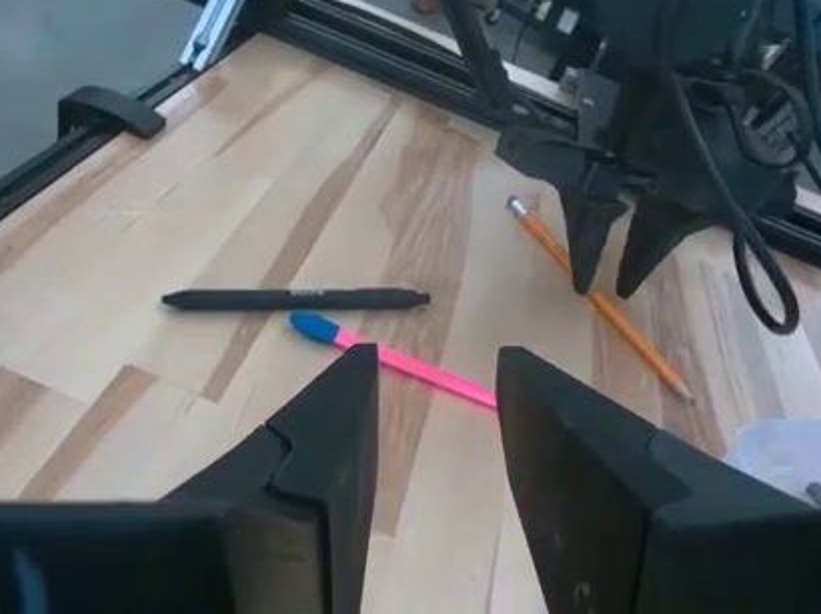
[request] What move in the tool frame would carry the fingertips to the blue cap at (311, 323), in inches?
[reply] Move 1.7 inches left, 3.5 inches down and 7.8 inches forward.
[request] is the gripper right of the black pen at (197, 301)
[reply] yep
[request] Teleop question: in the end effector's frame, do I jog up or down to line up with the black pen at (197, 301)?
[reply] You'd move down.
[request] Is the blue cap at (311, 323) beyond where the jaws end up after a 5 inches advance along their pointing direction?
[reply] yep
